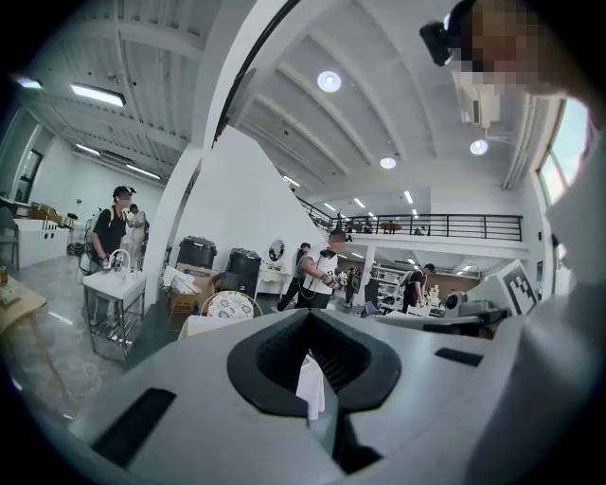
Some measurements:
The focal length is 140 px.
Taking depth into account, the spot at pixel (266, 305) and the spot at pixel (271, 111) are 6.3 metres apart.
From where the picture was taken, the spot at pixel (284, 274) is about 3.4 metres away.
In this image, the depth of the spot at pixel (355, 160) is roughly 5.9 metres.
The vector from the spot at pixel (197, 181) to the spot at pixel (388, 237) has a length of 5.7 metres.
